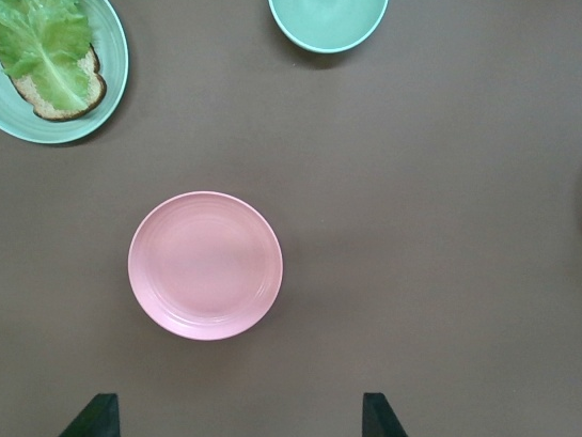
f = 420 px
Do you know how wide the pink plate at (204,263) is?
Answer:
It measures about 197mm.
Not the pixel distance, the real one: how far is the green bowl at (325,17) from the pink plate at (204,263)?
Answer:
Close to 338mm.
